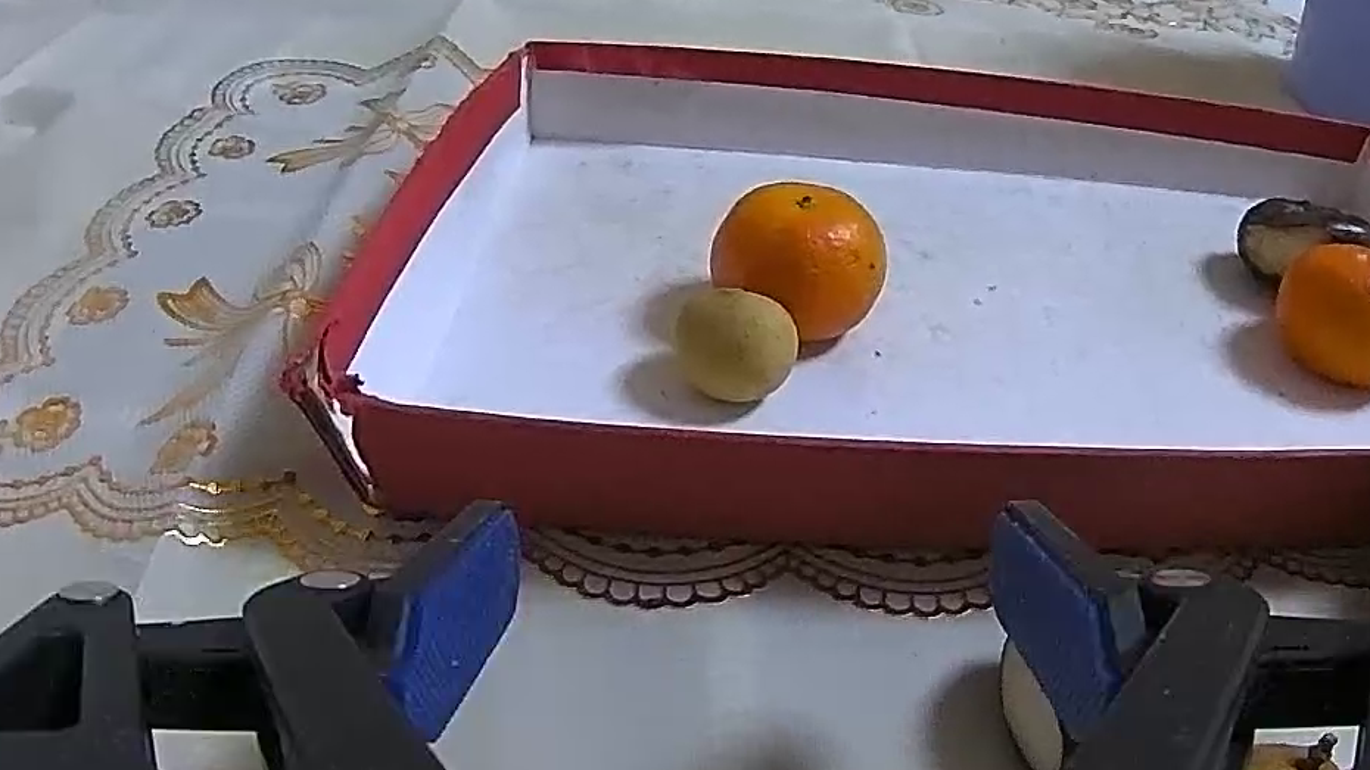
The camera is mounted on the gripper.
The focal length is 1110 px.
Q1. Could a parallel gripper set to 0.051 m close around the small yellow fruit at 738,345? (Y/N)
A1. Y

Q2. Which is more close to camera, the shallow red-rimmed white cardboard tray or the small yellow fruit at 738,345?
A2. the small yellow fruit

